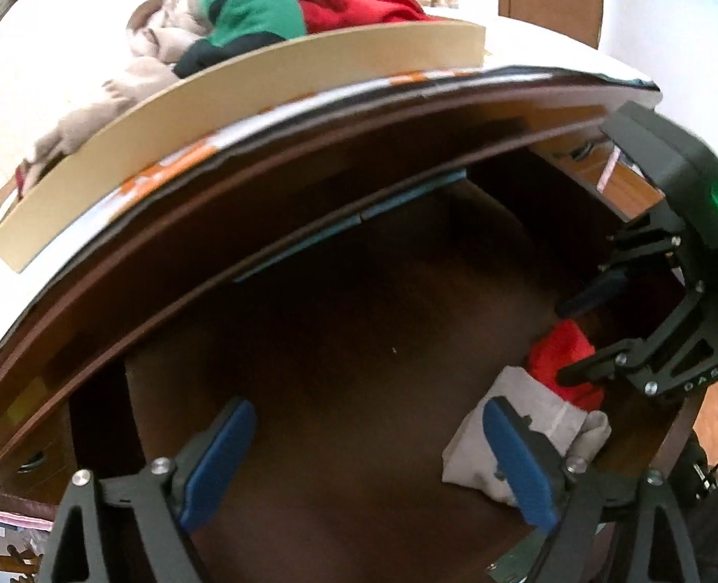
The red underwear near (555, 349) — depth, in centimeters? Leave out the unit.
18.0
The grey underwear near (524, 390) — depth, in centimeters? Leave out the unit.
16.0
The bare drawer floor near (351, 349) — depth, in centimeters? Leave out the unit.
22.5
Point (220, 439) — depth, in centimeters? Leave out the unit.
8.0
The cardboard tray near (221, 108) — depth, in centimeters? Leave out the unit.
11.6
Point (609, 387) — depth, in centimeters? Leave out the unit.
17.3
